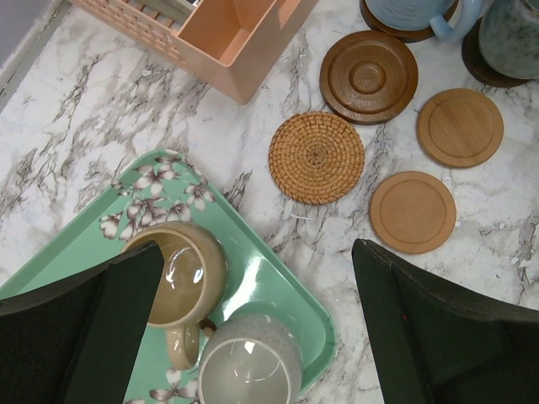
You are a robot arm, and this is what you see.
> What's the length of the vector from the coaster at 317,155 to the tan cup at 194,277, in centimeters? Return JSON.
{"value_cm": 19.0}
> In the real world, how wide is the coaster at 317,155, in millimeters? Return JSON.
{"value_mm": 106}
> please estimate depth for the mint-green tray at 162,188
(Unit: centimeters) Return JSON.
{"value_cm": 38.5}
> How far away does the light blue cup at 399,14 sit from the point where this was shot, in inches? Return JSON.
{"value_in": 13.7}
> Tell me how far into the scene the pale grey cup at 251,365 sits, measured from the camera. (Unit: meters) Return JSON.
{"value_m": 0.346}
